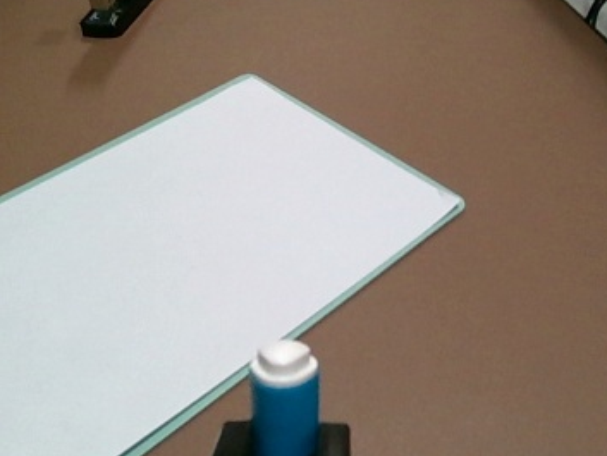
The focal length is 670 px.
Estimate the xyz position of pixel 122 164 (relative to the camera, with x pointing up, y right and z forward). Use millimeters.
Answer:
(43, -123, 459)

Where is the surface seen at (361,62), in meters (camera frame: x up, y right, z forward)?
(0.133, 0.047, 0.535)

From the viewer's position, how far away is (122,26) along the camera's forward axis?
1.962ft

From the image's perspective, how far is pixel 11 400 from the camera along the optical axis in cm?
32.9

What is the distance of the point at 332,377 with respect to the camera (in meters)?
0.33

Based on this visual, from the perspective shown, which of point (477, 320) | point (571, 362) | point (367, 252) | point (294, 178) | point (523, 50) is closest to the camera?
point (571, 362)

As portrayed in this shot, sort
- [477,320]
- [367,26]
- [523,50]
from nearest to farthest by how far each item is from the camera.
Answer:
[477,320], [523,50], [367,26]

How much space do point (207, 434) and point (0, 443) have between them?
9.5 centimetres

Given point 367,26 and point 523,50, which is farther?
point 367,26

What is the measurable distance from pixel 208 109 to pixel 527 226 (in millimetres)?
247

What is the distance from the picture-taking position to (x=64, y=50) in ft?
1.91

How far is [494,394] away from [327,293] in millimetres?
102

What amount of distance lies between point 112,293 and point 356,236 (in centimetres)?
14.2

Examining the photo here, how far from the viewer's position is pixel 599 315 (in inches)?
13.33

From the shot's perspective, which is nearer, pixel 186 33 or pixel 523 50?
pixel 523 50

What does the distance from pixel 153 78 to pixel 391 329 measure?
31.0 centimetres

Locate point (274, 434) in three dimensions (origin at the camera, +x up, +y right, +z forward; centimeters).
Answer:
(-4.6, -0.6, 14.8)

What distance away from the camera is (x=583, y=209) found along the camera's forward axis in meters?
0.40

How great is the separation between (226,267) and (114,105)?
8.00 inches

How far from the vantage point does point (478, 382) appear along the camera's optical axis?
0.32 meters

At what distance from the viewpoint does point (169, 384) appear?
1.076ft

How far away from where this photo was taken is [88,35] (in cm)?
59.8

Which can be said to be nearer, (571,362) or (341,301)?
(571,362)
